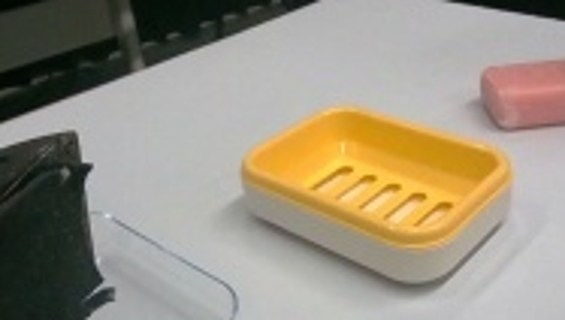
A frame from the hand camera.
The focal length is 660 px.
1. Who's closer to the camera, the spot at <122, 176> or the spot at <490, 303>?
The spot at <490, 303>.
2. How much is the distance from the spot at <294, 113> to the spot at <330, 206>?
Roughly 18.8 centimeters.
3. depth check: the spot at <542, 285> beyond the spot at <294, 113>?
No.
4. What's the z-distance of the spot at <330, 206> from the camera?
Roughly 31.4 centimeters.
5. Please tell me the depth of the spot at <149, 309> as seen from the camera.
Roughly 31.9 centimeters.
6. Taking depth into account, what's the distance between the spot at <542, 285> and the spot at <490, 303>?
Roughly 2.8 centimeters.
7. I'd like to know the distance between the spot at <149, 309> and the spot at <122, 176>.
Roughly 13.9 centimeters.
